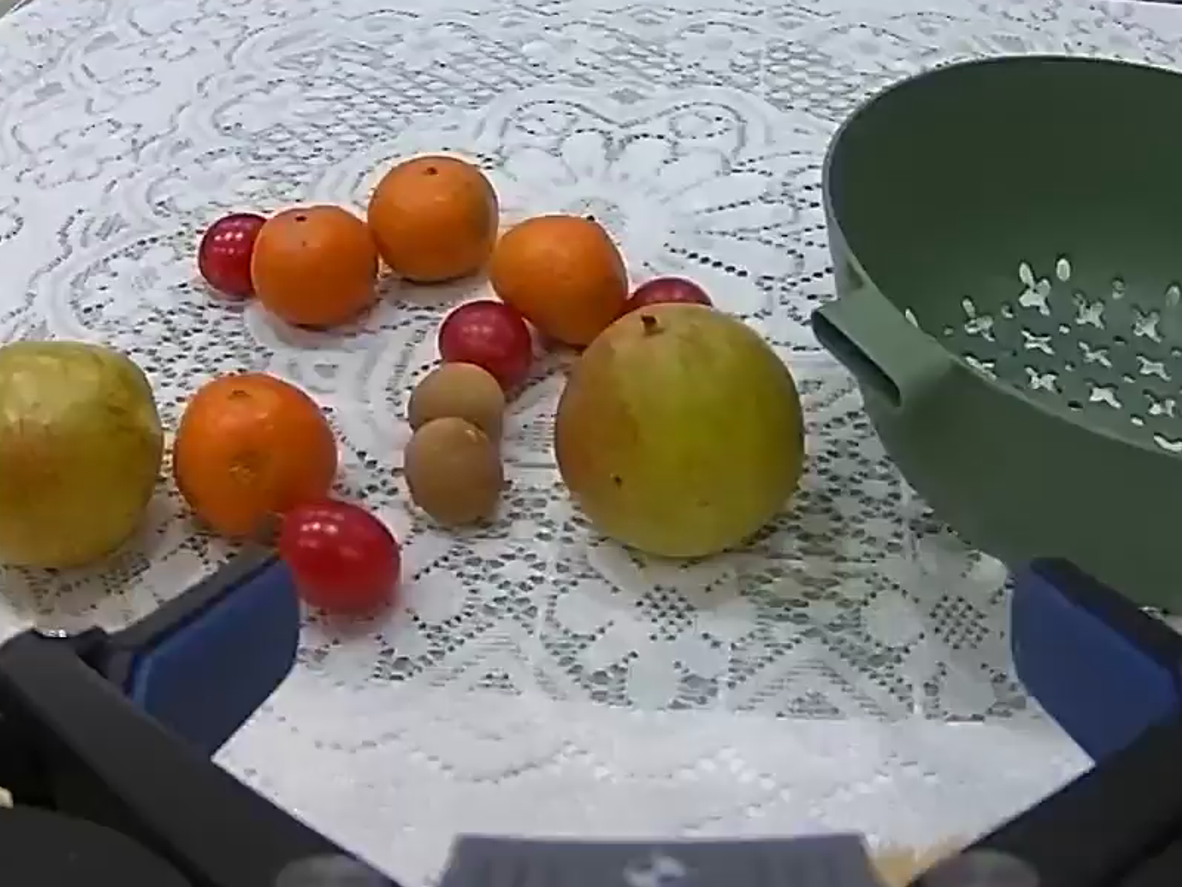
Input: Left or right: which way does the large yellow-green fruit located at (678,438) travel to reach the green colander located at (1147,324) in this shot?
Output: Right.
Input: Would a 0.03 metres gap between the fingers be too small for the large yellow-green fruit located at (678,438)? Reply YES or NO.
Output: YES.
